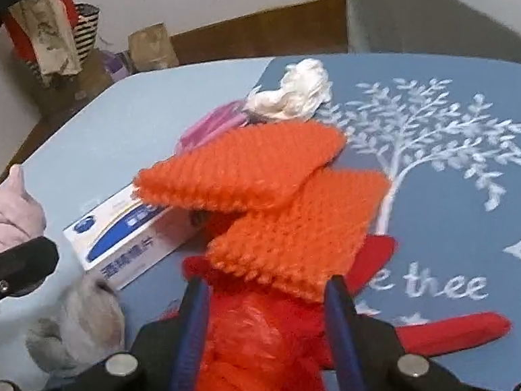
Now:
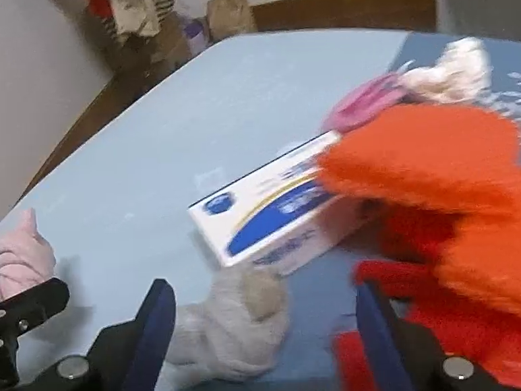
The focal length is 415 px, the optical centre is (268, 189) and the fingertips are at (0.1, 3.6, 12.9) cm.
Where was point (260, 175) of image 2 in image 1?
[116, 198]
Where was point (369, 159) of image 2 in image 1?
[167, 176]
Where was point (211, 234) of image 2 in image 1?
[77, 248]
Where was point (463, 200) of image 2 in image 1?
[238, 200]
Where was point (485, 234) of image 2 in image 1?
[254, 225]
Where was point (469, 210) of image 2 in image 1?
[244, 208]
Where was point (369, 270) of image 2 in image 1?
[190, 264]
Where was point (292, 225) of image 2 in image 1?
[131, 235]
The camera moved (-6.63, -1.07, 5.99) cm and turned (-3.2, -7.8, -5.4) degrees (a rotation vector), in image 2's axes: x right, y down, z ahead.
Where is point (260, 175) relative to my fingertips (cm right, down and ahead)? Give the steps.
In image 1: (116, 198)
Lens distortion: too large to triangulate
Estimated depth ~ 24.3 cm
Right of the camera = (x - centre x) * depth / focal length = (260 - 268) * 24.3 / 415 = -0.5 cm
Down from the camera = (y - centre y) * depth / focal length = (175 - 189) * 24.3 / 415 = -0.8 cm
From the fingertips = (right, down, depth) - fingertips = (-0.5, -0.8, 24.3) - (0.1, 3.6, 12.9) = (-0.6, -4.4, 11.4) cm
Would the fingertips close on that exact spot? no
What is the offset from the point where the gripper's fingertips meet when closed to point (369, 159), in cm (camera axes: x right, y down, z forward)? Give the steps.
In image 1: (167, 176)
Lens distortion: small
With the camera's turn undone = (167, 176) rotated by (3.2, 7.8, 5.4) degrees = (228, 147)
Shift in x = 228 - 369 = -141 px
Pixels from centre = 228 - 268 = -40 px
Depth = (focal length * move right - pixels from centre * move ahead) / shift = (415 * (-6.63) - (-40) * 5.99) / (-141) = (-2751.45 - (-239.6)) / (-141) = -2511.85 / (-141) = 17.8 cm
Right of the camera = (x - centre x) * depth / focal length = (369 - 268) * 17.8 / 415 = 4.3 cm
Down from the camera = (y - centre y) * depth / focal length = (159 - 189) * 17.8 / 415 = -1.3 cm
From the fingertips = (right, down, depth) - fingertips = (4.3, -1.3, 17.8) - (0.1, 3.6, 12.9) = (4.2, -4.9, 4.9) cm
Would the fingertips close on that exact spot? no
